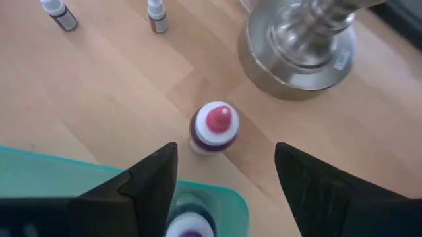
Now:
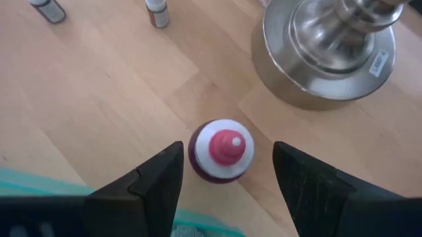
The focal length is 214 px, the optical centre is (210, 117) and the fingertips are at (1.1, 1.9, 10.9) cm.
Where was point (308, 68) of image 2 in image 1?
[285, 65]
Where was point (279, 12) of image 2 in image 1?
[260, 18]
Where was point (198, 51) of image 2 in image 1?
[192, 52]
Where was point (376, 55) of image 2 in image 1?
[339, 53]
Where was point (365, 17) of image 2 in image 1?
[326, 23]
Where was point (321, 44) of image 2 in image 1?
[294, 45]
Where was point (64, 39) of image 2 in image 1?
[76, 44]
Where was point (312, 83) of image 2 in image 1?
[289, 77]
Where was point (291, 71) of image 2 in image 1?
[272, 68]
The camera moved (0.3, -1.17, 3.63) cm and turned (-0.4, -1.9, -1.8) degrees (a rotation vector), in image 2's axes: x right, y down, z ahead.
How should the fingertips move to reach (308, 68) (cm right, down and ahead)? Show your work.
Same point in image 1: (285, 65)
Lens distortion: small
With the camera's turn undone = (285, 65) rotated by (0.4, 1.9, 1.8) degrees = (295, 65)
Shift in x = 295 - 308 = -13 px
Pixels from centre = 295 - 210 = 85 px
Depth = (focal length * move right - pixels from centre * move ahead) / shift = (214 * 0.3 - 85 * 3.63) / (-13) = (64.2 - 308.55) / (-13) = -244.35 / (-13) = 18.8 cm
Right of the camera = (x - centre x) * depth / focal length = (308 - 210) * 18.8 / 214 = 8.6 cm
Down from the camera = (y - centre y) * depth / focal length = (68 - 117) * 18.8 / 214 = -4.3 cm
From the fingertips = (right, down, depth) - fingertips = (8.6, -4.3, 18.8) - (1.1, 1.9, 10.9) = (7.5, -6.2, 7.9) cm
Would closing now pinch that exact spot? no
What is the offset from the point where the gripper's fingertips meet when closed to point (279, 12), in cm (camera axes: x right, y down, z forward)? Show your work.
Same point in image 1: (260, 18)
Lens distortion: small
With the camera's turn undone = (260, 18) rotated by (0.4, 1.9, 1.8) degrees = (271, 17)
Shift in x = 271 - 279 = -8 px, too small to triangulate
Estimated depth ≈ 19.2 cm
Right of the camera ≈ 6.2 cm
Down from the camera ≈ -9.6 cm
From the fingertips = (right, down, depth) - fingertips = (6.2, -9.6, 19.2) - (1.1, 1.9, 10.9) = (5.1, -11.5, 8.3) cm
Would closing now pinch that exact spot? no
